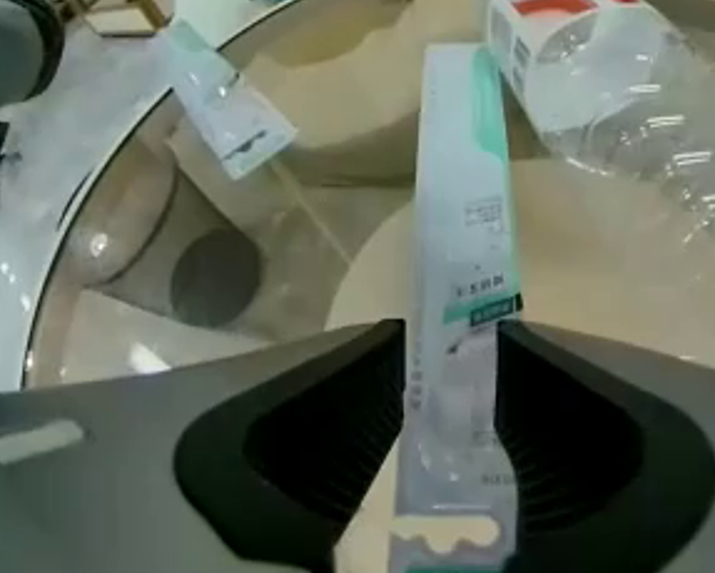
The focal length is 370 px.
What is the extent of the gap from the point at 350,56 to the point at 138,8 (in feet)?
4.628

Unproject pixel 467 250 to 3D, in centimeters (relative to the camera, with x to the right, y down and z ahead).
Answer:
(3.7, -1.1, 12.6)

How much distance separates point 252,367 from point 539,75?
0.130 metres

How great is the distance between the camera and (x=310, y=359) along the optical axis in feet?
0.297

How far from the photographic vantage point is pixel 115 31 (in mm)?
1335

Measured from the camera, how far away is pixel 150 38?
1268 mm

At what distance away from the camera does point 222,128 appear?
8.24 inches

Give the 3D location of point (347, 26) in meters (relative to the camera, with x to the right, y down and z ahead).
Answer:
(-0.019, -0.216, 0.273)

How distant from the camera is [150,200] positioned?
259 mm

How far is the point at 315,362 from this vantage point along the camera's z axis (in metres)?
0.090

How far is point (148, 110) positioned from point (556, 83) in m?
0.270

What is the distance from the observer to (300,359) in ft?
0.298

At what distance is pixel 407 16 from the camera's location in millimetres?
269

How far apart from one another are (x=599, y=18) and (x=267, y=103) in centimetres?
18.0

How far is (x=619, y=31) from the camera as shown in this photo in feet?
0.296

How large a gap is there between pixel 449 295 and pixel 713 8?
34.0 centimetres

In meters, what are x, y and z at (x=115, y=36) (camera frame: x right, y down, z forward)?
(-1.188, -1.005, 1.404)

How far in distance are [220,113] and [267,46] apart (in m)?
0.102
